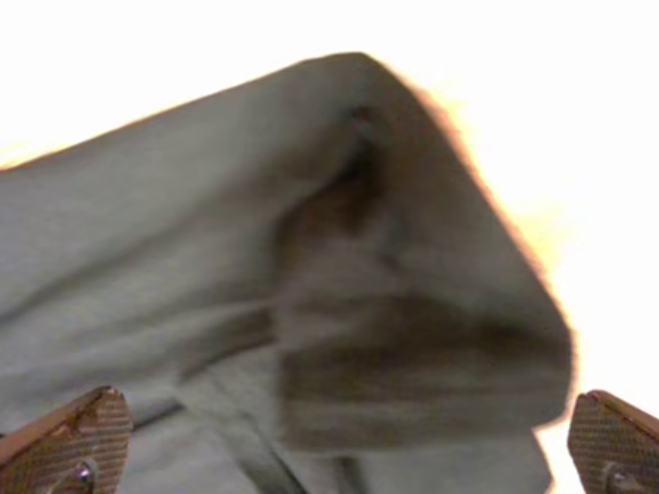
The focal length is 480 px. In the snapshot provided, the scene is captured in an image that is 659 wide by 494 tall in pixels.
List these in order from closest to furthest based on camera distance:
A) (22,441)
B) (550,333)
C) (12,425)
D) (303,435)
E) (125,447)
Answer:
(22,441)
(125,447)
(550,333)
(303,435)
(12,425)

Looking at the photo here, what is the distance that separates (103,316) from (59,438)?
0.172 m

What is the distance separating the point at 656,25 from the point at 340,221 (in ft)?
0.478

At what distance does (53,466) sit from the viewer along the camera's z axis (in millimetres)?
74

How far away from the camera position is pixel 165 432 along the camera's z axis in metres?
0.252

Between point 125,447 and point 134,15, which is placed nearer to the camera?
point 125,447

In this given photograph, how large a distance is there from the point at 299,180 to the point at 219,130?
0.039 metres

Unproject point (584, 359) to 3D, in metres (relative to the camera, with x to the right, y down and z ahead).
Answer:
(0.121, 0.053, 0.221)

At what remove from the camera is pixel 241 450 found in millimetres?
252

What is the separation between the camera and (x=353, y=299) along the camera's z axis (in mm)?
219

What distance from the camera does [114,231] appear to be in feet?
0.722

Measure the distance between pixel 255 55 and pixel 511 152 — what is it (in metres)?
0.112

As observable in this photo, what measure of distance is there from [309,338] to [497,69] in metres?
0.143

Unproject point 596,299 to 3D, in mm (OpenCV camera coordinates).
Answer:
(122, 24, 212)

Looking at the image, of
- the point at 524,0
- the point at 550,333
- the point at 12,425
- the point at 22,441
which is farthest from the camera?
the point at 12,425

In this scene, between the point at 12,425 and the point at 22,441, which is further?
the point at 12,425

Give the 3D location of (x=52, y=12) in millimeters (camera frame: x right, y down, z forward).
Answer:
(-111, -94, 193)

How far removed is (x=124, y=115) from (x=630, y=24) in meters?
0.207

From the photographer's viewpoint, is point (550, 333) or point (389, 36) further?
point (550, 333)

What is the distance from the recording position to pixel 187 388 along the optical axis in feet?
0.796

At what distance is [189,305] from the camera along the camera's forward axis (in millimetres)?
228

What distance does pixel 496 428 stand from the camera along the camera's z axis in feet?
0.738

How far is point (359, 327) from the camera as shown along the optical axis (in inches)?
8.77
